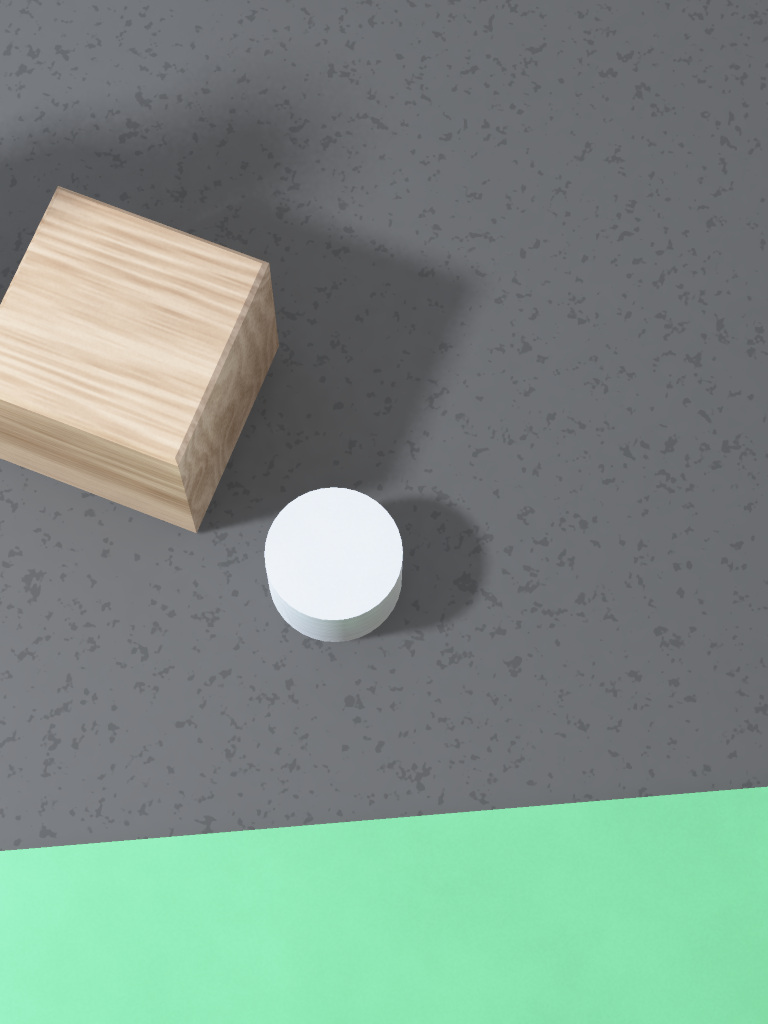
What distance separates the cap @ (334, 564) from the block @ (131, 357) (centimeters)? A rough figure will do. -> 8 cm
I need to know: is the cap @ (334, 564) over 100 cm from the camera? -> no
How much is the distance from the spot at (191, 556) to the spot at (686, 625) (centimeters)? A rough figure will do. -> 14 cm
How far does the spot at (103, 982) sit from the spot at (231, 388) (centimeters)? A rough figure will do. -> 16 cm
What's the range from the camera to the block @ (131, 357) (centimeters)? A rough figure will do. -> 55 cm
The spot at (344, 634) closer than 44 cm to the lens? -> no
Looking at this photo, what's the depth of the spot at (120, 465) (centimeters)? A rough figure will do. -> 56 cm
